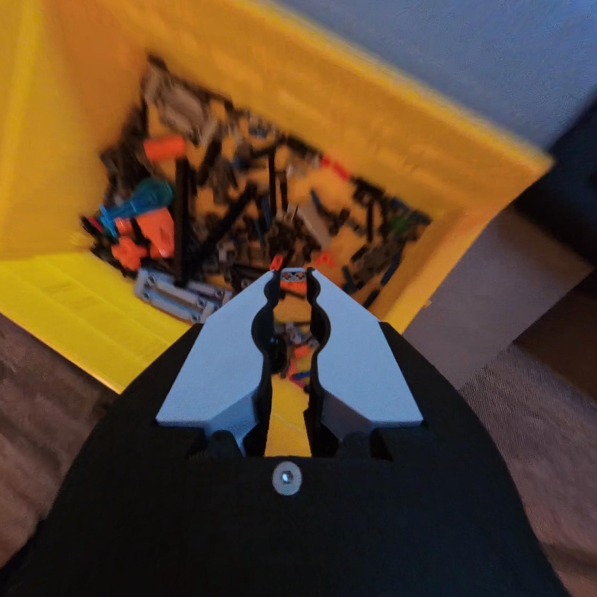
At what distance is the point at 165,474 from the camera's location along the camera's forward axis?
2.02 inches

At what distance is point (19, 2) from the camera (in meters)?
0.139

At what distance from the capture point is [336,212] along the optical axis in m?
0.212

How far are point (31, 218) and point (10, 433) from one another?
2045 mm

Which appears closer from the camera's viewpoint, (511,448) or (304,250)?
(304,250)

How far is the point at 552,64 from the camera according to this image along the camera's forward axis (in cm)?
16.9

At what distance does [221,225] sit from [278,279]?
0.124 meters

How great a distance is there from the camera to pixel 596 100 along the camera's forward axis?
16.7 cm

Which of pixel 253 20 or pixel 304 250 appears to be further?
pixel 304 250

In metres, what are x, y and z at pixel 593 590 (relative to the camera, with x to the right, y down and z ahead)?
(1.104, 1.091, 1.013)

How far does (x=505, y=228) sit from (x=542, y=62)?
0.104 metres

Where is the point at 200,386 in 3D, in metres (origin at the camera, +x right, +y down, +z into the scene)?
(-0.027, 0.024, 0.072)

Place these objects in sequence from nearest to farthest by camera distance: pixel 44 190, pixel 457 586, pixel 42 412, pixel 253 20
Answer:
pixel 457 586, pixel 253 20, pixel 44 190, pixel 42 412

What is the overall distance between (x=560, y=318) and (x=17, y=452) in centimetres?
236.9

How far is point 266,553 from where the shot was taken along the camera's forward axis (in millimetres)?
42

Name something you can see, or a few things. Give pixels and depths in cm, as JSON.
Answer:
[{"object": "yellow bin", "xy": [320, 95], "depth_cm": 13.3}]

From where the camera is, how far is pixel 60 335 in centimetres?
17.4

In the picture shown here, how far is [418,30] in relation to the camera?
0.581 feet
